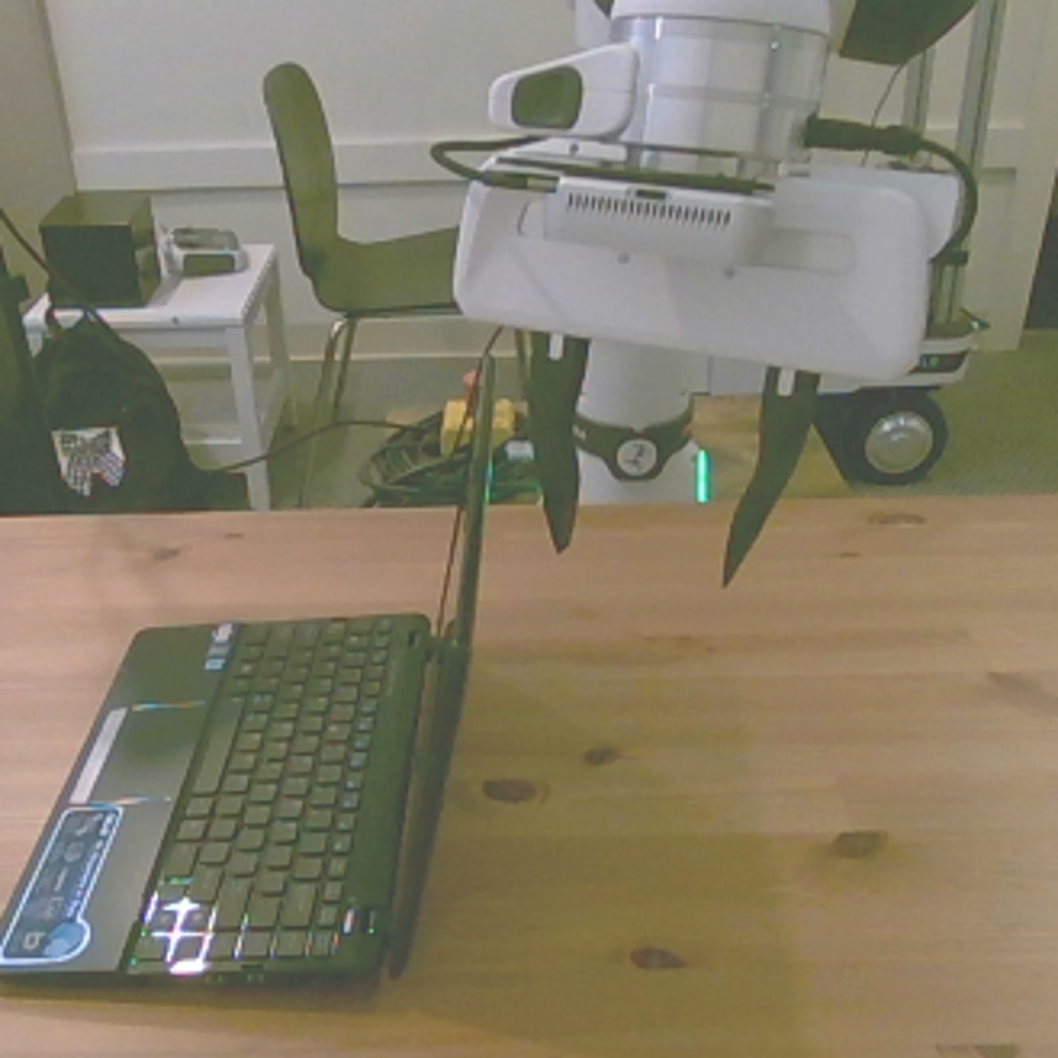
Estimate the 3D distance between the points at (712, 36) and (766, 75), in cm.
2.5
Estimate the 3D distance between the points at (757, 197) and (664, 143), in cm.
4.5
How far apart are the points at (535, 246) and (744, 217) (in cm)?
8.8
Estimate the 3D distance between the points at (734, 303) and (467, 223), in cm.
12.0
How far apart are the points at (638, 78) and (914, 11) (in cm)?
15.1
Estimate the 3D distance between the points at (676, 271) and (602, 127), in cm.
6.5
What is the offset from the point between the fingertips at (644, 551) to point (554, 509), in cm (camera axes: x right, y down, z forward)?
-4.1, -1.9, 0.1
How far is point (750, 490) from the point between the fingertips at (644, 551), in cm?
6.0
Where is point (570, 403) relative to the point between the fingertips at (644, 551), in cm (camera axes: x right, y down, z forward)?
-3.5, -6.5, -1.6
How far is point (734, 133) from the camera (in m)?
0.473
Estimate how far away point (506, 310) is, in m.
0.550
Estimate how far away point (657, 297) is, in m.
0.521
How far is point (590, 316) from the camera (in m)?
0.535
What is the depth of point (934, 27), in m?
0.549
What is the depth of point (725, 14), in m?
0.459
